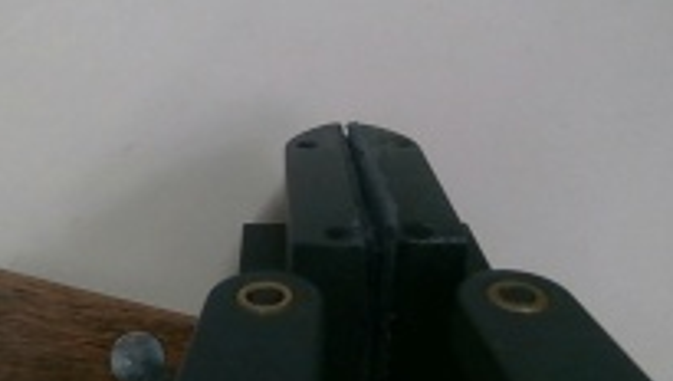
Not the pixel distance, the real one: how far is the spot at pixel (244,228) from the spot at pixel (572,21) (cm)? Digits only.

9.0

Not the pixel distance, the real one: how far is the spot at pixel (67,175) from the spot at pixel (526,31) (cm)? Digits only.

9.5

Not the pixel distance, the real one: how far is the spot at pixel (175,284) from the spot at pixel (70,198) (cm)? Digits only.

1.9

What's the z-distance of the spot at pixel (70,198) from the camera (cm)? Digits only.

9.8

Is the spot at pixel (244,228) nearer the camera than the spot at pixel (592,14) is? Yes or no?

Yes

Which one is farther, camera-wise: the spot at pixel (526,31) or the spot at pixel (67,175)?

spot at pixel (526,31)

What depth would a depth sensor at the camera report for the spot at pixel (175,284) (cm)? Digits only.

10.1

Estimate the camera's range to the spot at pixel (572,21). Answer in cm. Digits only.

15.3

